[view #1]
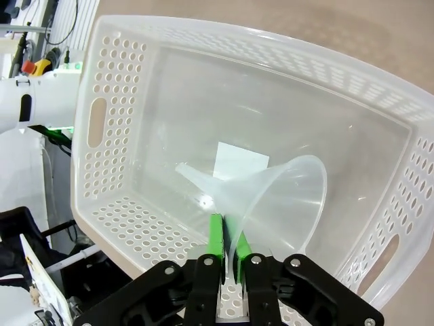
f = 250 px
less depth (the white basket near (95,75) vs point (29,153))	white basket near (95,75)
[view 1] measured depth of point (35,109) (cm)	39.7
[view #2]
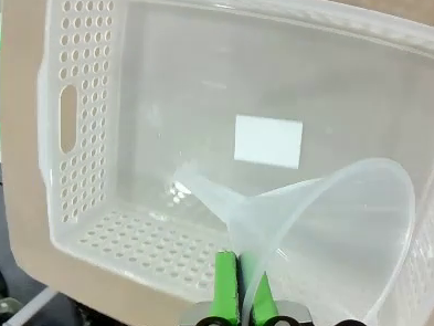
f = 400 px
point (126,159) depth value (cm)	34.9
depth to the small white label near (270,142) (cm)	29.7
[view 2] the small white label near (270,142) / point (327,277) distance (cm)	14.5
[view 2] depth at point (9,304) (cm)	205.9
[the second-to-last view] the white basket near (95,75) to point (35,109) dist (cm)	32.4
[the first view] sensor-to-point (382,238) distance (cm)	15.0
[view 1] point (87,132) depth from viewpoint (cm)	22.3
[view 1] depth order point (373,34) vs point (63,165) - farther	point (63,165)
